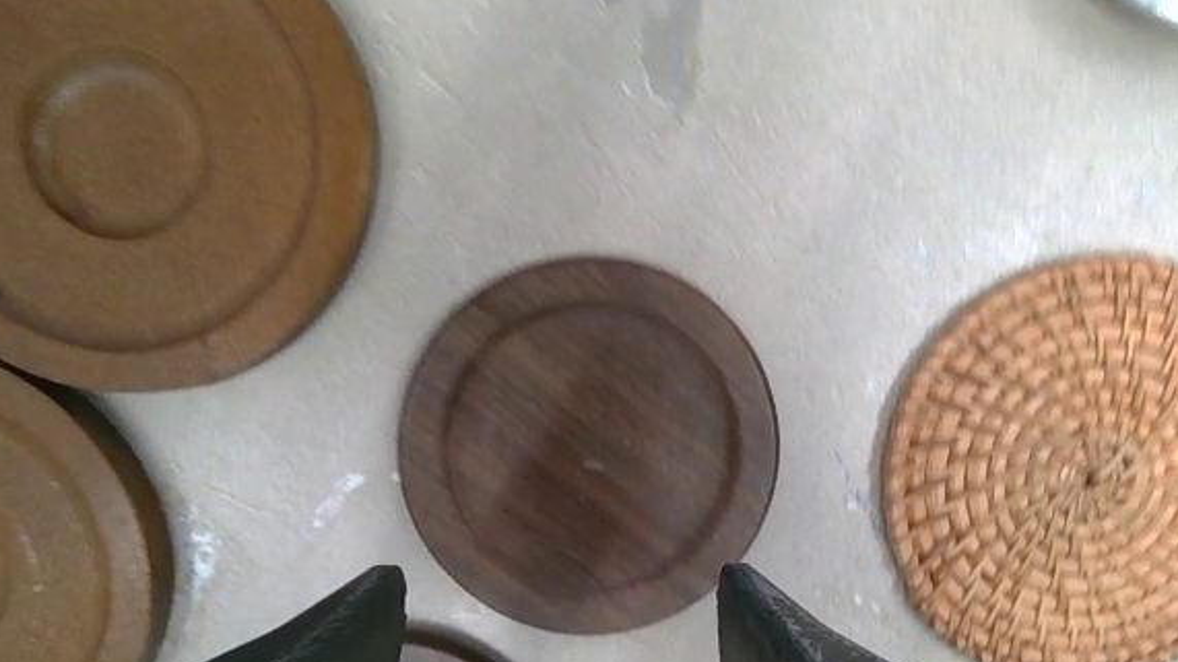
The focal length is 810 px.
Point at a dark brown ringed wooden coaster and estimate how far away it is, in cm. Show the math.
Position in the image: (591, 421)
Endpoints: (401, 445), (776, 445)
Size in pixels = 776 - 401 = 375 px
True size ~ 8.8 cm
Distance = focal length * true size / size in pixels = 810 * 8.8 / 375 = 19.0 cm
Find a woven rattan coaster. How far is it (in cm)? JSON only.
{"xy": [1069, 462], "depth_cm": 19.6}
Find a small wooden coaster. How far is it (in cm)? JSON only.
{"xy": [50, 531], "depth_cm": 18.3}
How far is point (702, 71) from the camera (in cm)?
18.3
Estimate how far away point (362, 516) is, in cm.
19.5
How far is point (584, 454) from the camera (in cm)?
18.9
